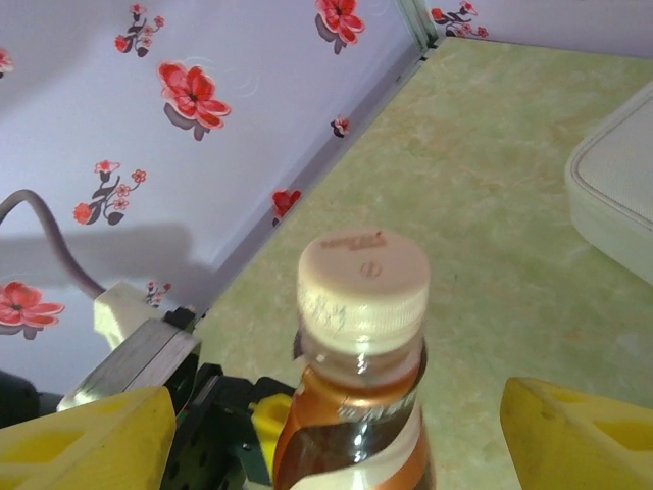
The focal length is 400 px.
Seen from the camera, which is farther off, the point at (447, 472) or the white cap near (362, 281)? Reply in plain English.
The point at (447, 472) lies farther out.
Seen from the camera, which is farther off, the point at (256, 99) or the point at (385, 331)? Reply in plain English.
The point at (256, 99) lies farther out.
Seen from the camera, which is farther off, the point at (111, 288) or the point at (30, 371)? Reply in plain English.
The point at (30, 371) lies farther out.
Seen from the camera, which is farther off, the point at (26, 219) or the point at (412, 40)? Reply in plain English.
The point at (412, 40) lies farther out.
